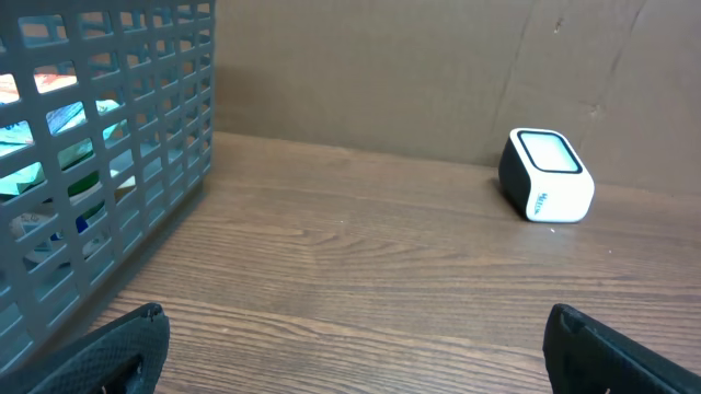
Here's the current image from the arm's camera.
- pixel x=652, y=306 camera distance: 35 centimetres
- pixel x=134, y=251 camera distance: 32 centimetres
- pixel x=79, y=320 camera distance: 26 centimetres
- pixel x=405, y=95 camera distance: 58 centimetres
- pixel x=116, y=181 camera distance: 26 centimetres
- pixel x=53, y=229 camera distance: 21 centimetres
